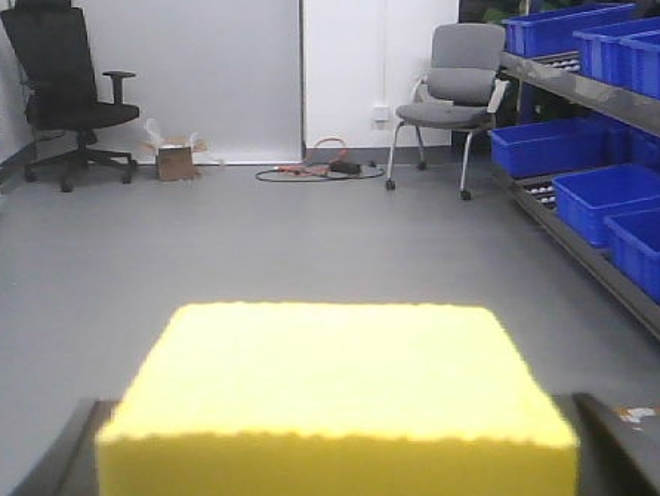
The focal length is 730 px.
Work out how far the yellow foam block at (338, 450) is from the camera's viewpoint. Use m. Number only.

0.07

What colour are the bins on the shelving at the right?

Blue

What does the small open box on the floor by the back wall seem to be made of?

Cardboard

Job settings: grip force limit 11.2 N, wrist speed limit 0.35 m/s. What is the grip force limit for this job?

11.2 N

Pixel (571, 95) closer than 5 meters to the lens? Reply YES or NO.

YES.

Estimate, in the real 3D scene, the distance from pixel (114, 385) to the yellow foam block at (338, 450). Use m. Number only.

2.13

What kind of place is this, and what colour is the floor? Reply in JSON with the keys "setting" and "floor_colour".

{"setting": "indoor room with storage shelving", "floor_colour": "grey"}

